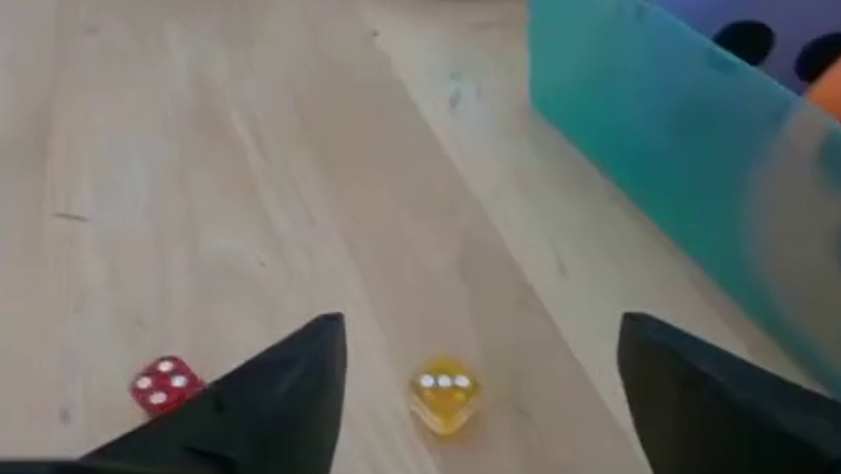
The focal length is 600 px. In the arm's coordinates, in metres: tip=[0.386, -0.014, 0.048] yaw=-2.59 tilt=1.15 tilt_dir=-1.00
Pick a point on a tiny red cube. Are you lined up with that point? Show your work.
Tiny red cube: pixel (166, 383)
Going straight down, the gripper lands at: (472, 462)
Gap right in the image ≈ -0.080 m
Gap up in the image ≈ 0.020 m
Image right, in the arm's axes = (cos(yaw), sin(yaw)) = (cos(-2.59), sin(-2.59)) = (-0.852, -0.524)
Image up, in the arm's axes = (-sin(yaw), cos(yaw)) = (0.524, -0.852)
Move = gap right * image right + gap up * image up = -0.080 * (-0.852, -0.524) + 0.020 * (0.524, -0.852) = (0.079, 0.025) m
Target = tip + move = (0.386, -0.014) + (0.079, 0.025) = (0.465, 0.011) m
Distance to move = sqrt(0.079^2 + 0.025^2) = 0.083 m
Lined up (within 0.02 m)? 0.083 >= 0.02, so no
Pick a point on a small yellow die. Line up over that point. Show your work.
Small yellow die: pixel (443, 386)
Going straight down, the gripper lands at: (472, 462)
Gap right in the image ≈ -0.007 m
Gap up in the image ≈ 0.021 m
Image right, in the arm's axes = (cos(yaw), sin(yaw)) = (cos(-2.59), sin(-2.59)) = (-0.852, -0.524)
Image up, in the arm's axes = (-sin(yaw), cos(yaw)) = (0.524, -0.852)
Move = gap right * image right + gap up * image up = -0.007 * (-0.852, -0.524) + 0.021 * (0.524, -0.852) = (0.017, -0.014) m
Target = tip + move = (0.386, -0.014) + (0.017, -0.014) = (0.403, -0.028) m
Distance to move = sqrt(0.017^2 + (-0.014)^2) = 0.022 m
Lined up before the move (within 0.02 m)? 0.022 >= 0.02, so no
